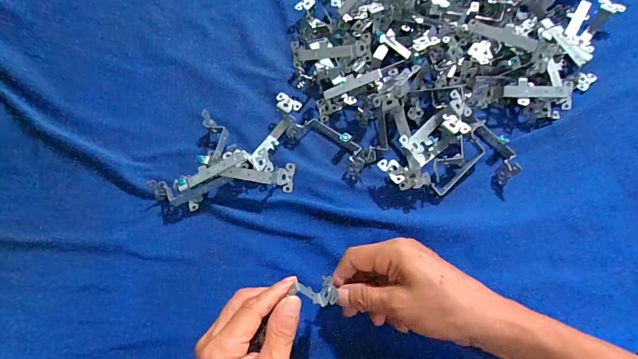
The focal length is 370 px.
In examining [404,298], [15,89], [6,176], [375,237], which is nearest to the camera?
[404,298]

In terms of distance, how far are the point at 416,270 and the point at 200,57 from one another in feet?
1.324

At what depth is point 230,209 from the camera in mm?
420

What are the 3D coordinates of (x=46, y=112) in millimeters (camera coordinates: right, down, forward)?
(-367, -90, 499)

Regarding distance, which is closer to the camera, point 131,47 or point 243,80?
point 243,80

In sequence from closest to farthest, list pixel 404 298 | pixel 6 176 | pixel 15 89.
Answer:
pixel 404 298
pixel 6 176
pixel 15 89

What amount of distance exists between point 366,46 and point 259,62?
0.475ft

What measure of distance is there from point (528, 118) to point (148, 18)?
0.543 meters

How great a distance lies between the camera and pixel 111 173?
452 millimetres

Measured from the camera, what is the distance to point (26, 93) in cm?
51.7

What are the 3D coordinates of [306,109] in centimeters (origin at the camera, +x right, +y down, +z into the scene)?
(-1.6, -8.7, 46.2)

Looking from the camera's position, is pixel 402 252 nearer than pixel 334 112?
Yes

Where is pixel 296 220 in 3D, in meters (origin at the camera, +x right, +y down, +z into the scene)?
(-0.025, 0.046, 0.410)

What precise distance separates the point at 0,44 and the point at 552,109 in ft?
2.525

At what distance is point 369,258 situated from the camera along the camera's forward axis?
0.316 metres

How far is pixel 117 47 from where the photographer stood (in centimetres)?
54.5

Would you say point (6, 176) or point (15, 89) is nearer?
point (6, 176)

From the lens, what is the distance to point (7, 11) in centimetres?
58.8

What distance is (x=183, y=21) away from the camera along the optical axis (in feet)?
1.796

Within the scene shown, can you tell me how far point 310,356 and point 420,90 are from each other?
0.322 m

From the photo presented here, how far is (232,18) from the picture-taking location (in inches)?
21.44

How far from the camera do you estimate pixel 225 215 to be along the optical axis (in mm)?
418

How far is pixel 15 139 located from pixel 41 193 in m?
0.096
